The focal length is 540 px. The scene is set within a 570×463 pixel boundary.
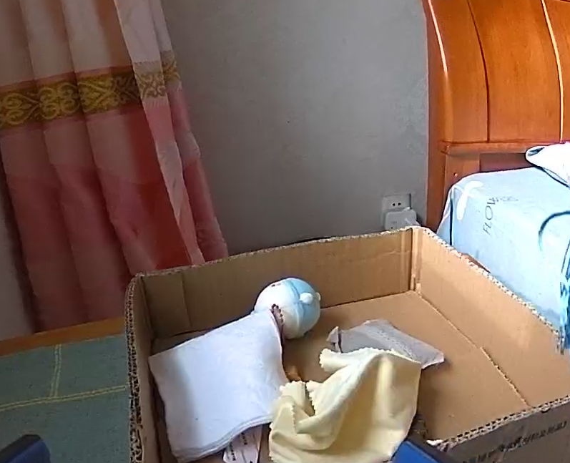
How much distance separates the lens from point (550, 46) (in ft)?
3.953

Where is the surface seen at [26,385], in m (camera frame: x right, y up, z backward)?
(-0.208, -0.120, -0.381)

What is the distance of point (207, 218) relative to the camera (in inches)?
40.57

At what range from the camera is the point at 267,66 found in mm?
1207

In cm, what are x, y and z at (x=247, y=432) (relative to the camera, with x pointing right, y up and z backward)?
(-2.1, -12.0, -30.4)

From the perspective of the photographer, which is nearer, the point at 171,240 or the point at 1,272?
the point at 1,272

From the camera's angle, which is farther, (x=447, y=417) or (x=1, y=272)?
(x=1, y=272)

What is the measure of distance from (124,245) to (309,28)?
70.5cm

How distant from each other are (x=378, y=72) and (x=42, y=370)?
1104 millimetres

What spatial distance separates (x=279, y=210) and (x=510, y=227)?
0.568 metres

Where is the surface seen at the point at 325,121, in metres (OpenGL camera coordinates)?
(0.100, 0.270, -1.286)

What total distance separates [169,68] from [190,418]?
761mm

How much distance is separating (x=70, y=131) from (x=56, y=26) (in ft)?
0.549

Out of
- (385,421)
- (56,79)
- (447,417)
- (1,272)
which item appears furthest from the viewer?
(56,79)

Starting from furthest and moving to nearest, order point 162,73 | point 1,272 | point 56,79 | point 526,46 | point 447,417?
point 526,46, point 162,73, point 56,79, point 1,272, point 447,417

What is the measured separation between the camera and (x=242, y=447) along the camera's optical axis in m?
0.293

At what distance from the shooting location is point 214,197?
1262 mm

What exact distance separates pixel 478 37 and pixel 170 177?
31.69 inches

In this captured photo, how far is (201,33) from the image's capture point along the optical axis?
44.89 inches

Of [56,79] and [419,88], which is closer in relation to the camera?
[56,79]

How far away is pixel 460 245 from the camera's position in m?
1.183

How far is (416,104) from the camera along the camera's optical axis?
1.329 meters

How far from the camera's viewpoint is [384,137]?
1.339 m
